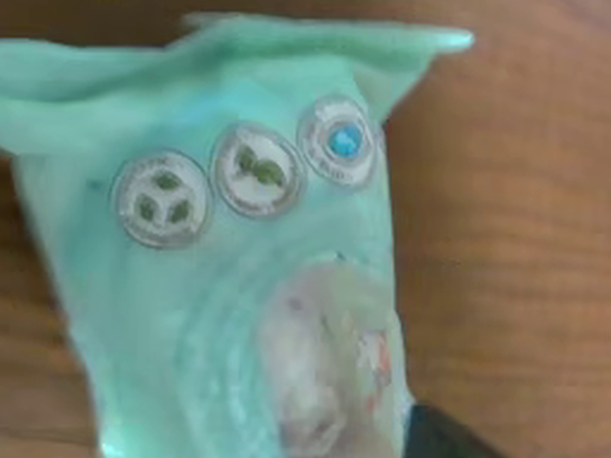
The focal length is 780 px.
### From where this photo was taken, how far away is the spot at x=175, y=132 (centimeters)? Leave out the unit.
11.0

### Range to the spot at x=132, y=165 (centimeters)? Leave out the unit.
10.9

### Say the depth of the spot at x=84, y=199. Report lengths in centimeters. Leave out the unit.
11.0

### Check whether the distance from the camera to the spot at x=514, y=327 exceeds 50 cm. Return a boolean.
false

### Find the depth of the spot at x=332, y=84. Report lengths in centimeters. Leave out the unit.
11.9

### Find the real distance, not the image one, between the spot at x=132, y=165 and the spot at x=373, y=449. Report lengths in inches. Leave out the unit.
2.4

